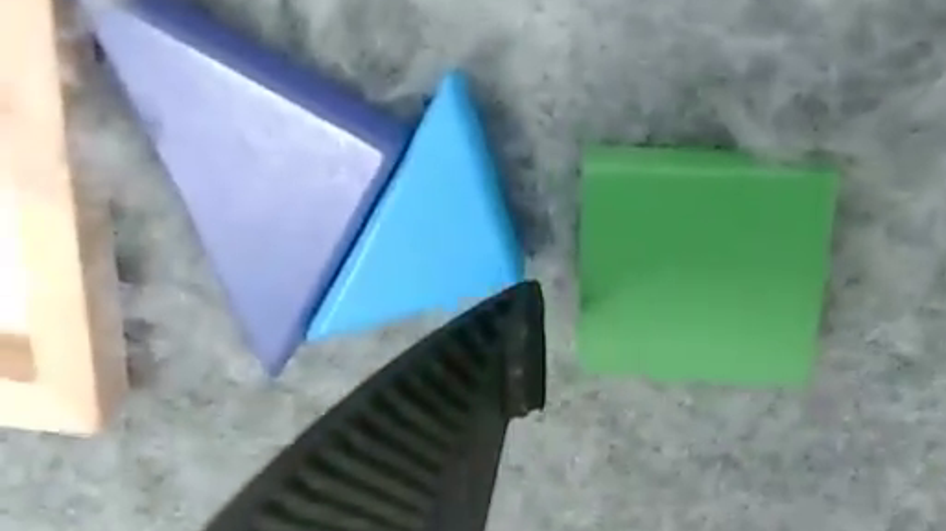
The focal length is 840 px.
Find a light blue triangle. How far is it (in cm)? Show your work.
Pixel: (426, 233)
Opposite edges: (377, 204), (518, 280)
Apparent size = sqrt((518 - 377)**2 + (280 - 204)**2) = 160 px
Actual size ~ 2.4 cm
Depth = focal length * actual size / apparent size = 840 * 2.4 / 160 = 12.6 cm
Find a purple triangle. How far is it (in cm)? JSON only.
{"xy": [242, 163], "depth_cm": 11.9}
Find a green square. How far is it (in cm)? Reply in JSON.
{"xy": [701, 264], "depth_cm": 12.4}
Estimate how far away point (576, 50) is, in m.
0.121
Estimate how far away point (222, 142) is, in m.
0.118
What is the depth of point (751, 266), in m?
0.124
